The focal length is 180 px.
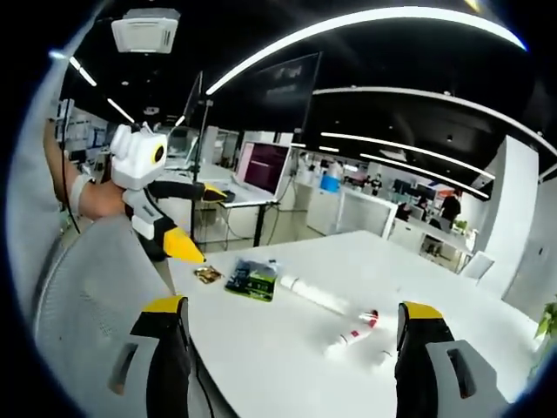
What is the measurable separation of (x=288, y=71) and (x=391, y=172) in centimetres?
529.2

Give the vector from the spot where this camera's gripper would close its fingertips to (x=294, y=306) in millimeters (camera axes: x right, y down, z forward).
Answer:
(-1, 143, 253)

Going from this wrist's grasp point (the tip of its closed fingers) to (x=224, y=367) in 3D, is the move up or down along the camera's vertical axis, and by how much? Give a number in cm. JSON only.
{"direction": "down", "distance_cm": 17.1}

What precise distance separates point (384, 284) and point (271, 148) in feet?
2.355

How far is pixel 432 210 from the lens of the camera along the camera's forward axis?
332.4 cm

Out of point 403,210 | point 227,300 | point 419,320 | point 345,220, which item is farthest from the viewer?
point 403,210

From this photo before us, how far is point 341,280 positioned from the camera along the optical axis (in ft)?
1.732

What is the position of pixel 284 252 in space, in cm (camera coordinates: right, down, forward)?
(-2.0, 11.6, 63.1)

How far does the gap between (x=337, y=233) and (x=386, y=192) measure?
440.9 centimetres

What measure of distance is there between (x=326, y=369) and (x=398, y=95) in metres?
3.463

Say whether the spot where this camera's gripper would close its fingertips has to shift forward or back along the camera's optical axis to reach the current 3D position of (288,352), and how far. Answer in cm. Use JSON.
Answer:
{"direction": "forward", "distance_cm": 13.0}

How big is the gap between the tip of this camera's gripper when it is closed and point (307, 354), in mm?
226

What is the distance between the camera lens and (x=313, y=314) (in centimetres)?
36.6

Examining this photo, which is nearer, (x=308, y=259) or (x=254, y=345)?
(x=254, y=345)

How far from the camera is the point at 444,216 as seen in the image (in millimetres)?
2921

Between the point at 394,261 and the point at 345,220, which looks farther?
the point at 345,220

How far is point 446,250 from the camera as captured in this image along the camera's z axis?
2990mm

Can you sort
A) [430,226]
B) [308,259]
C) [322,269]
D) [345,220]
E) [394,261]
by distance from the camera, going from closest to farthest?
[322,269], [308,259], [394,261], [345,220], [430,226]

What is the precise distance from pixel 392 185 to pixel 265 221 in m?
3.981

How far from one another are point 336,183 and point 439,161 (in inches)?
144.05

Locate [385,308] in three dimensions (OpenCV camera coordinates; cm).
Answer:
(26.1, 24.8, 41.5)

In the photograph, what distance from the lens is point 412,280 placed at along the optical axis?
0.591m

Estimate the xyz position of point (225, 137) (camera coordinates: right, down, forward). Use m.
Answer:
(-1.896, -2.411, 4.847)

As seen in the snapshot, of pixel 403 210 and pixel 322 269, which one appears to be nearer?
pixel 322 269

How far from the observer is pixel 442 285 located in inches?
22.76

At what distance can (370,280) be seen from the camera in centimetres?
55.4

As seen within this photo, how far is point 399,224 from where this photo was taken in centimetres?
204.5
